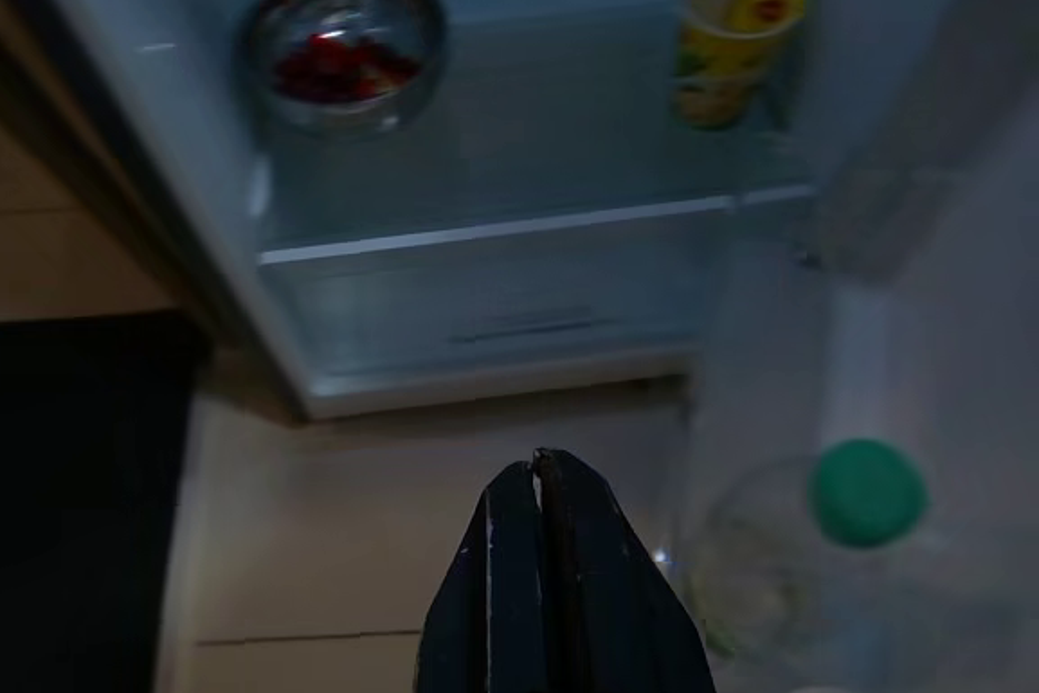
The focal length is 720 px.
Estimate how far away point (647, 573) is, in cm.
7.9
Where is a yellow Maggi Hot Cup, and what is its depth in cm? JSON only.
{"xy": [740, 9], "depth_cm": 52.4}
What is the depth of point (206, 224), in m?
0.469
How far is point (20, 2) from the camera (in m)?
0.328
